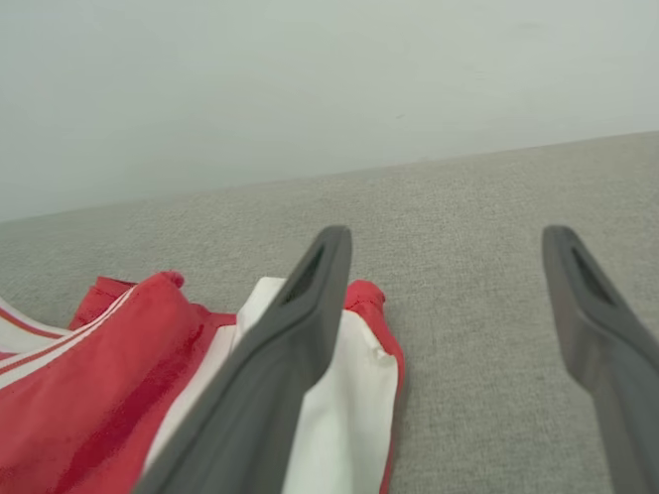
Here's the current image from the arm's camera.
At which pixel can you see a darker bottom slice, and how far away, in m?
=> Not in this picture.
Let me know the depth of pixel (540, 52). In m, please. Number only.
=> 0.520
